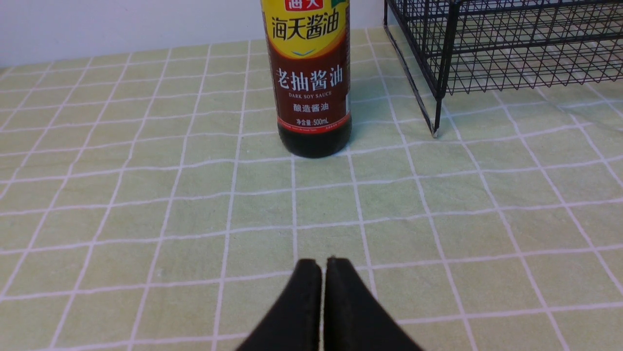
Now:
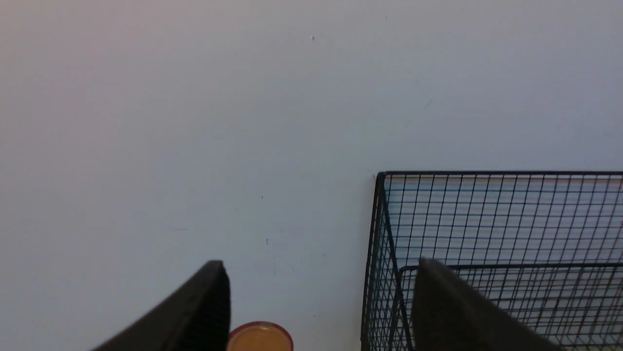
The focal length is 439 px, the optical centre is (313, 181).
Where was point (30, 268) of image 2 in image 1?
out of view
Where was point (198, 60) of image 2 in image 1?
out of view
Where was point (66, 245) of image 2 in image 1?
out of view
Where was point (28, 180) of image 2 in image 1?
out of view
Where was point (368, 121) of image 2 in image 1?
out of view
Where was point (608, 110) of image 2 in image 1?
out of view
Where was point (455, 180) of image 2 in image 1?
out of view
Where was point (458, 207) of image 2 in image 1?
out of view
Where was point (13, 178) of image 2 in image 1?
out of view
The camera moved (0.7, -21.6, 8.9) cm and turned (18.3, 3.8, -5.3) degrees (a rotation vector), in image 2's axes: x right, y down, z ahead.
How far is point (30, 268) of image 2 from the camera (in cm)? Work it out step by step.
Match in image 1: out of view, so can't triangulate
Depth by eye ≈ 41.4 cm
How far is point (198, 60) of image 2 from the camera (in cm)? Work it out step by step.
Match in image 1: out of view, so can't triangulate
Depth by eye ≈ 35.9 cm
